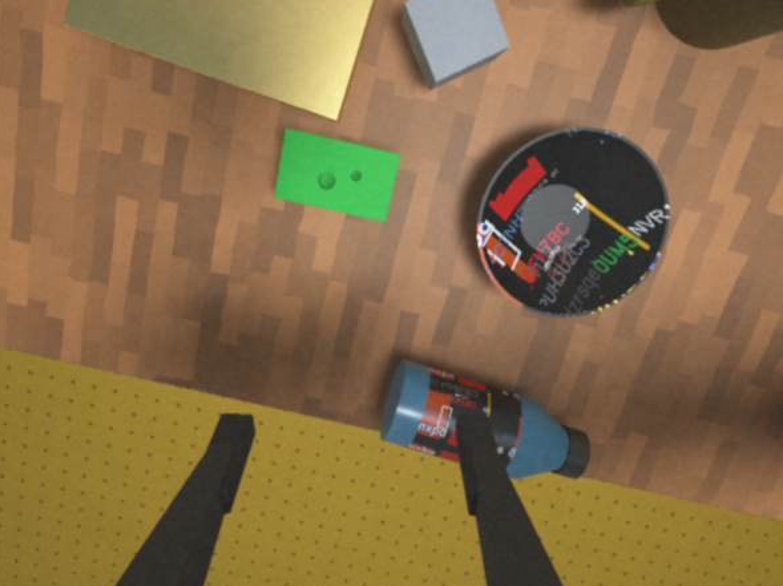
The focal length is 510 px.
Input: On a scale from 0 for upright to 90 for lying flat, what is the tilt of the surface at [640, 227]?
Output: 44 deg
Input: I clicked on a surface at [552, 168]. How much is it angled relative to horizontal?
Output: 44 deg
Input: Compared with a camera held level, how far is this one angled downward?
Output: 75 deg
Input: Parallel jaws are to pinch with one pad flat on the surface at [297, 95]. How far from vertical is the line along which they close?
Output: 0 deg
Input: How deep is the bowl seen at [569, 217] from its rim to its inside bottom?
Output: 1 inch
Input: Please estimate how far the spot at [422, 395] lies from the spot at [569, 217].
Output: 5 inches
